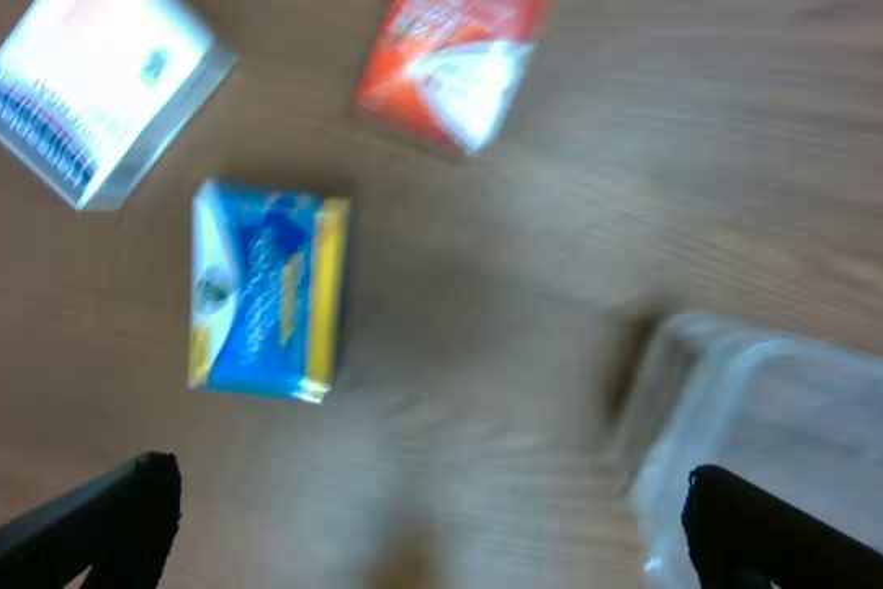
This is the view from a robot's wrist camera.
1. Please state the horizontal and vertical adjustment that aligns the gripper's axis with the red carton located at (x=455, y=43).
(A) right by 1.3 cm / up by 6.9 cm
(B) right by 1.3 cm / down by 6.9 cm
A
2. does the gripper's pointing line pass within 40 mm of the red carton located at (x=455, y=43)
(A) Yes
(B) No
B
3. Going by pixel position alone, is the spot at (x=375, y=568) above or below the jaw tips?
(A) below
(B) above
A
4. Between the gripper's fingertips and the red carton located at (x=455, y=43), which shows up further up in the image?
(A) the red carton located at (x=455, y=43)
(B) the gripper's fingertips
A
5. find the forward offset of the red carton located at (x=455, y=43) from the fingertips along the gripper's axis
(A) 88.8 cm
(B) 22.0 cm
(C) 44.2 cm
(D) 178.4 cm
B
